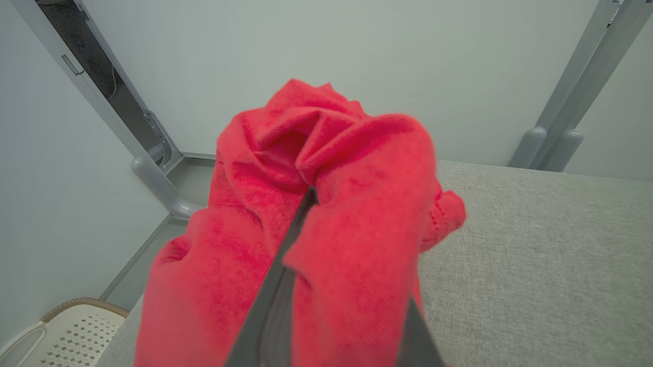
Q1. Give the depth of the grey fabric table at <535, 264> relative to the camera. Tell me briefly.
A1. 17.7 cm.

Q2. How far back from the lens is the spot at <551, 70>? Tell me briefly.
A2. The camera is 40.8 cm from the spot at <551, 70>.

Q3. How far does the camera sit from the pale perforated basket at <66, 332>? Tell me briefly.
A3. Close to 41.4 cm.

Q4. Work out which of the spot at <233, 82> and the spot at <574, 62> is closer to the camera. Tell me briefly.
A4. The spot at <574, 62> is the nearer one.

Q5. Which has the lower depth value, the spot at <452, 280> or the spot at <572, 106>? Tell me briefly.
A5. Closer: the spot at <452, 280>

